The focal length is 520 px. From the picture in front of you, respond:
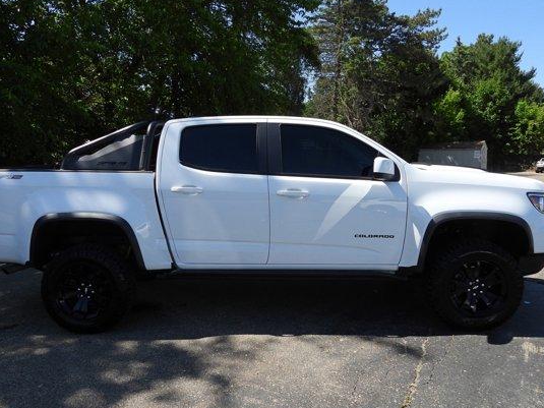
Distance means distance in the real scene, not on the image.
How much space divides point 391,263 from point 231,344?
1.49 meters

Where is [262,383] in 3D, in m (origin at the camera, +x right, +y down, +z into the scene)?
(-0.06, 1.22, 3.54)

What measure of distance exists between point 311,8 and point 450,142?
34356mm

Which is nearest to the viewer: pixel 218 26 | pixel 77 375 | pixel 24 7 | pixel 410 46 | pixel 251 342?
pixel 77 375

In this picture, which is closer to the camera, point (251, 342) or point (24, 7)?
point (251, 342)

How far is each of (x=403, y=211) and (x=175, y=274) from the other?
1.98 metres

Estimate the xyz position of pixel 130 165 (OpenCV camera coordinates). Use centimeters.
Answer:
(-122, -33, 447)

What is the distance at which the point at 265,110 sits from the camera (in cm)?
1576

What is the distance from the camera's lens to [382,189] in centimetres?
433

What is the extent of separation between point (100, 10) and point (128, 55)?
1.64 meters

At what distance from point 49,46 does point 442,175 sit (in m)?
7.20

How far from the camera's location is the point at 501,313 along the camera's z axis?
442 centimetres

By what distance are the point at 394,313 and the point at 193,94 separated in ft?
34.1

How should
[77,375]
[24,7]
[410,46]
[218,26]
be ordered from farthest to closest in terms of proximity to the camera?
[410,46] > [218,26] > [24,7] > [77,375]

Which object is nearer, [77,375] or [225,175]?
[77,375]

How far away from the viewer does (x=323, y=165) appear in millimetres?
4449

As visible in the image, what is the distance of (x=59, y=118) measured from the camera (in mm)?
9917

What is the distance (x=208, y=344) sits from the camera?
166 inches

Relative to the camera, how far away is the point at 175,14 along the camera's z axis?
39.6 feet

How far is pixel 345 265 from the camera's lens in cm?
441

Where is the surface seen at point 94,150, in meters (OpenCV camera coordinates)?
(-1.60, -0.49, 4.66)

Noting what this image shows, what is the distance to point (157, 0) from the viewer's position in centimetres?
1167
